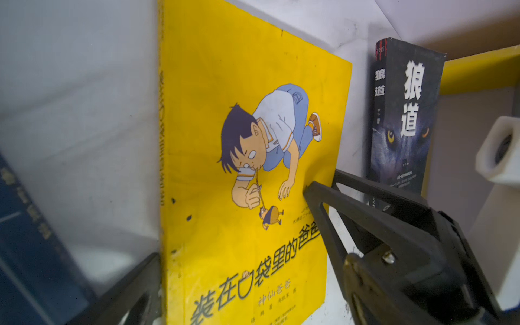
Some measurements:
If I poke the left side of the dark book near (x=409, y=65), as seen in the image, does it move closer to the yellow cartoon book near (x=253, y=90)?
no
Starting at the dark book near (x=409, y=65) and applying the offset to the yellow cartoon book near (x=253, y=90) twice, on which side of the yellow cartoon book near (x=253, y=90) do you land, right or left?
left
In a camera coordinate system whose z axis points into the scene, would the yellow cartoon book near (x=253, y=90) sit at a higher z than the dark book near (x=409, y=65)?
no
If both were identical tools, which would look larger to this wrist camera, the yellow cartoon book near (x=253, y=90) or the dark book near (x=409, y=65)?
the yellow cartoon book
